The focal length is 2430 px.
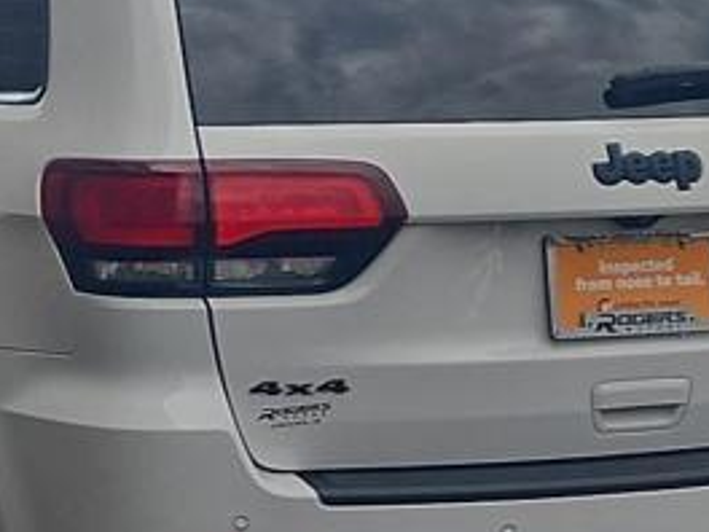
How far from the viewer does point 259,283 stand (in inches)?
152

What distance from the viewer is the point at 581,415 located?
4.02m

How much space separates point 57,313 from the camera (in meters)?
3.92

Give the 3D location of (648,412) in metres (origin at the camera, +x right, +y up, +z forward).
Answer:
(0.49, -0.24, 4.07)

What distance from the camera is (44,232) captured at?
3.98 m

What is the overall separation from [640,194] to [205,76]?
0.75m

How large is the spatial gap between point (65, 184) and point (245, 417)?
0.49 metres

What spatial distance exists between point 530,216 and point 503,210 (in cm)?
5

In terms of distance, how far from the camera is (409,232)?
392cm

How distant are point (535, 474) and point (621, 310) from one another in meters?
0.32

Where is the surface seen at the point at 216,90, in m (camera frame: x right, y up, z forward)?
(-0.22, 0.28, 3.95)

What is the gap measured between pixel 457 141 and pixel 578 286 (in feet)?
1.04

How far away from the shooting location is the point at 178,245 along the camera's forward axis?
3.84 meters

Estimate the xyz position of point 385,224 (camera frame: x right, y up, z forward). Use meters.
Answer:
(0.05, 0.07, 3.89)

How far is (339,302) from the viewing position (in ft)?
12.7

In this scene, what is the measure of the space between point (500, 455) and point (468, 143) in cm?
51

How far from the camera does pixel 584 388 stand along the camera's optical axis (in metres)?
4.01

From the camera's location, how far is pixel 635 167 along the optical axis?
4061 mm
